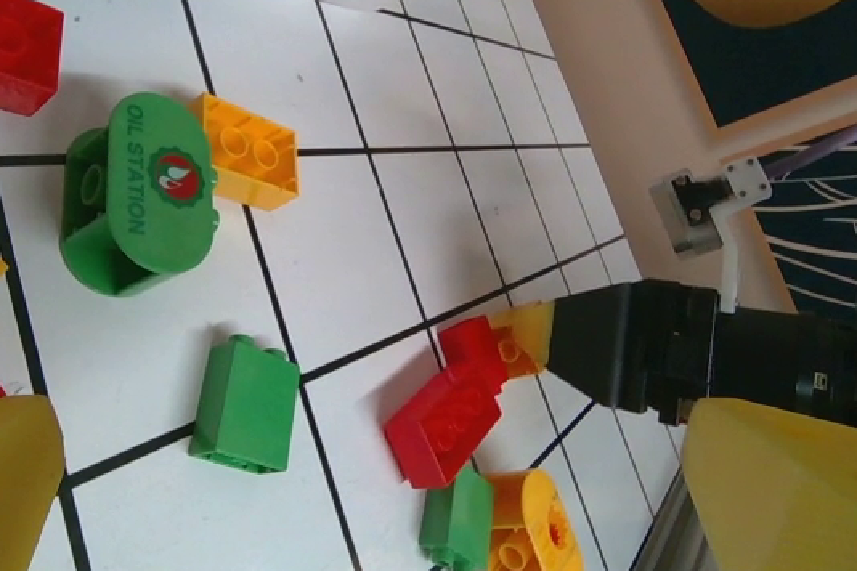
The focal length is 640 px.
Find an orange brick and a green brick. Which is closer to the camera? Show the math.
Orange brick: at (251, 149), depth ≈ 25.4 cm
Green brick: at (246, 403), depth ≈ 21.9 cm
Comparison: 21.9 < 25.4
Closer to the camera: green brick
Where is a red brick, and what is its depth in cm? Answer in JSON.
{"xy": [450, 422], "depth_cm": 28.9}
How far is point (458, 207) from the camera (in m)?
0.409
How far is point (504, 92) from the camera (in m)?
0.538
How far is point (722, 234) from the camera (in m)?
0.312
